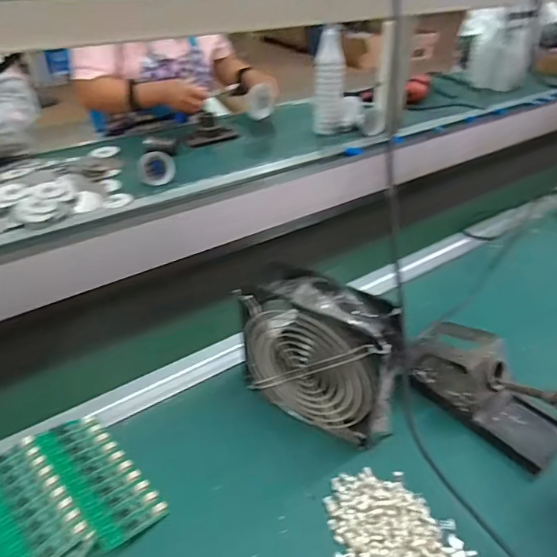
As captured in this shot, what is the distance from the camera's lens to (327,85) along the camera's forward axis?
123.2 centimetres

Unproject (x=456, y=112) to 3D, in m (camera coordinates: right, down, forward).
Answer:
(0.601, -0.560, 1.523)

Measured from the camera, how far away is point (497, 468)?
44.6cm

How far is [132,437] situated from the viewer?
453mm

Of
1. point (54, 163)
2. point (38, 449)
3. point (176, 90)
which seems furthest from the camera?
point (176, 90)

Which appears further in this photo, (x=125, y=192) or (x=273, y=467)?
(x=125, y=192)

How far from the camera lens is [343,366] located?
1.318 feet

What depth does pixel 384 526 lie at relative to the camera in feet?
1.236

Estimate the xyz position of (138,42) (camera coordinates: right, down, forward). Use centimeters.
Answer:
(-36.3, -61.2, 117.3)

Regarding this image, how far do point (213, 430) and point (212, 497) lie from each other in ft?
0.238

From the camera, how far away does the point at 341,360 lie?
1.310 feet

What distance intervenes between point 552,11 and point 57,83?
7.886 ft

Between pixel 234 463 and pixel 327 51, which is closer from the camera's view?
pixel 234 463

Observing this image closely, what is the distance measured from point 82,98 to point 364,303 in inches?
43.25

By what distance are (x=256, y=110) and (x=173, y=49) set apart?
0.900 feet

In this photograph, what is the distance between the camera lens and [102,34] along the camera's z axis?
114.7 centimetres

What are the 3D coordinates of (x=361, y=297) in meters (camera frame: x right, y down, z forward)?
(0.075, 0.017, 0.410)

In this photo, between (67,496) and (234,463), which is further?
(234,463)

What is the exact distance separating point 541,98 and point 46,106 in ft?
4.997

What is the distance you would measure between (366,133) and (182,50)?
553 millimetres

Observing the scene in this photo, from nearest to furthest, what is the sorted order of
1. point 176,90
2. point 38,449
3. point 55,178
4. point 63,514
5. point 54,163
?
1. point 63,514
2. point 38,449
3. point 55,178
4. point 54,163
5. point 176,90

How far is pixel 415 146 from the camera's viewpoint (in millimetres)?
908

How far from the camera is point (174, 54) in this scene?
122.9cm
